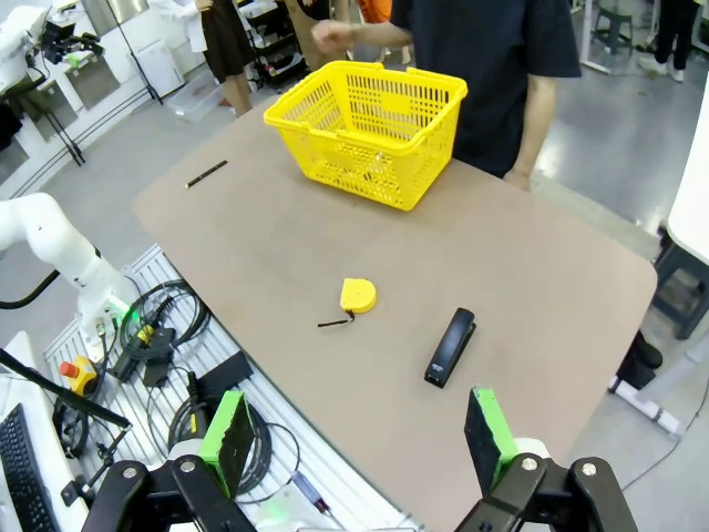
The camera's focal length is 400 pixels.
distance between the spot at pixel x=304, y=387 and the spot at pixel x=170, y=27 (millimetres) = 4580
more distant: the spot at pixel x=189, y=228 or the spot at pixel x=304, y=387 = spot at pixel x=189, y=228
distance camera to the spot at pixel x=170, y=27 (millimetres) = 3533
the spot at pixel x=113, y=436 camera range (millimetres) = 774
the spot at pixel x=538, y=210 z-depth (millimetres) = 725
camera depth of the spot at pixel x=576, y=85 (millimetres) = 2545
the spot at pixel x=469, y=375 camera depth (millimetres) = 576
